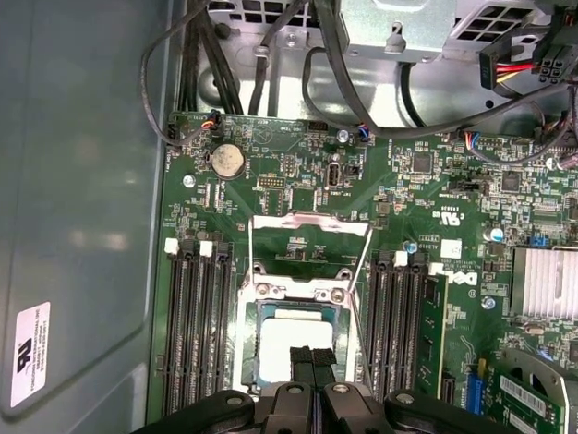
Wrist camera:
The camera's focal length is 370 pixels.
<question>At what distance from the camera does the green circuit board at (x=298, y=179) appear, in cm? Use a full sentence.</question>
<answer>In this image, the depth of the green circuit board at (x=298, y=179) is roughly 23.1 cm.</answer>
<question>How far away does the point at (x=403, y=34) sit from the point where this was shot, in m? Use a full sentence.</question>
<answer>The distance between the lens and the point at (x=403, y=34) is 0.151 m.</answer>
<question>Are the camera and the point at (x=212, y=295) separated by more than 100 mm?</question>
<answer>Yes</answer>
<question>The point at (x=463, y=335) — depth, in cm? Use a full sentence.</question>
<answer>From the viewpoint of this photo, the point at (x=463, y=335) is 23.1 cm away.</answer>
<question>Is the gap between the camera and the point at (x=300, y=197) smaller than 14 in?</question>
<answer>Yes</answer>
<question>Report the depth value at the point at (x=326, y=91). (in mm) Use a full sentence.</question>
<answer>The point at (x=326, y=91) appears at a camera distance of 246 mm.</answer>
